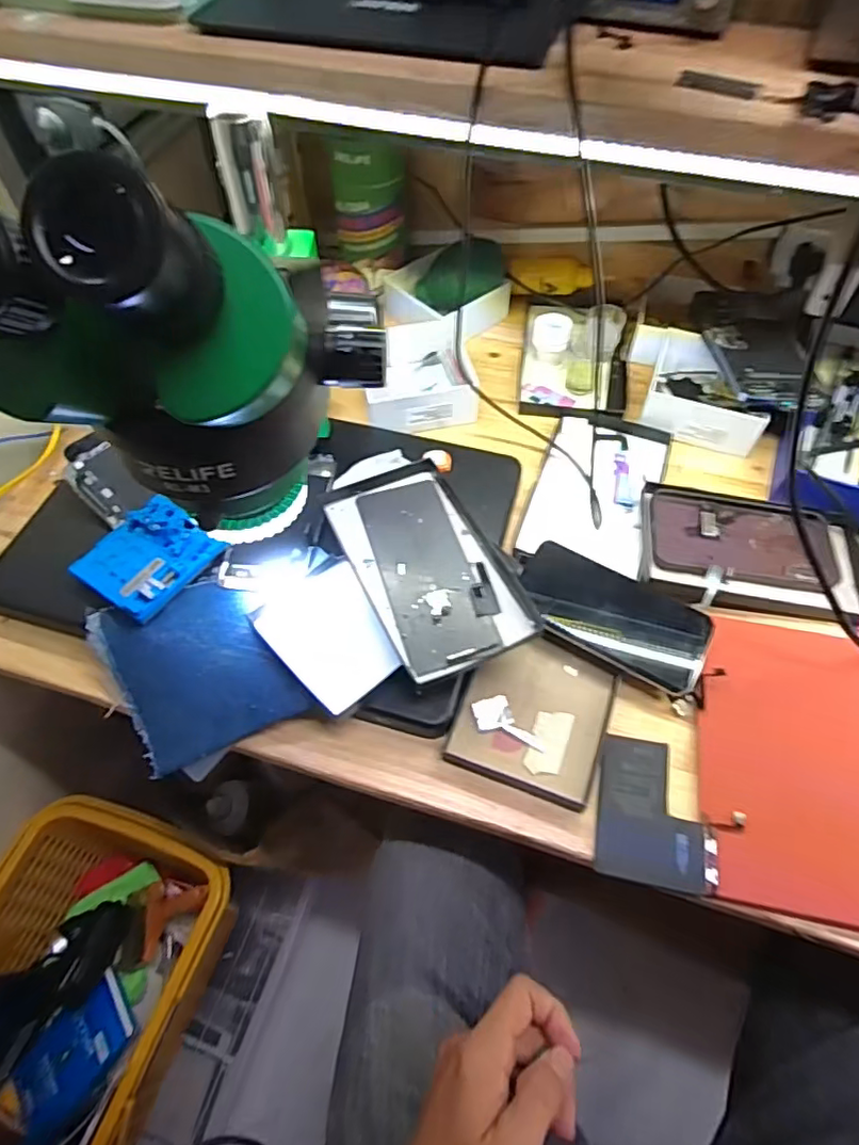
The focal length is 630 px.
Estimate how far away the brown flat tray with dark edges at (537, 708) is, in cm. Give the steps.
Opposite edges: (466, 689), (601, 742)
Physical span ≈ 10.4 cm
Span in pixels = √((601 − 466)² + (742 − 689)²) = 145 px
Depth = focal length × physical span ÷ span in pixels = 630 × 10.4 ÷ 145 = 45.2 cm
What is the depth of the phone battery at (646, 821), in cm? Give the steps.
Opposite edges: (655, 742), (655, 888)
Physical span ≈ 9.4 cm
Span in pixels = 888 − 742 = 146 px
Depth = focal length × physical span ÷ span in pixels = 630 × 9.4 ÷ 146 = 40.6 cm
